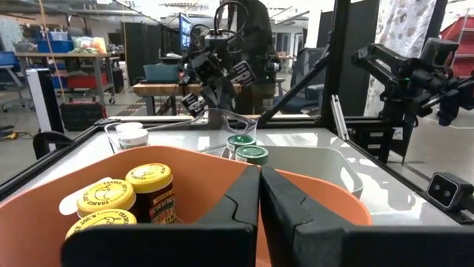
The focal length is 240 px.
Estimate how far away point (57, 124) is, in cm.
223.3
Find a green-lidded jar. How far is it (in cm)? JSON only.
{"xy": [250, 154], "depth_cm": 31.4}
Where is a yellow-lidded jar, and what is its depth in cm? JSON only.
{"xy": [111, 195], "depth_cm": 23.4}
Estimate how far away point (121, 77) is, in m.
4.873
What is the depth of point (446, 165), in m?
2.504
